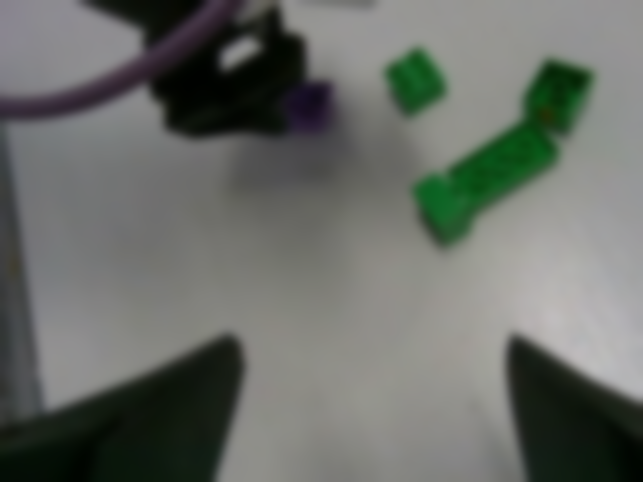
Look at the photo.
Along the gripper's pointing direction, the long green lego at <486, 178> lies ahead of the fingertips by 17.2 centimeters.
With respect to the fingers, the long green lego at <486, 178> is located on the right.
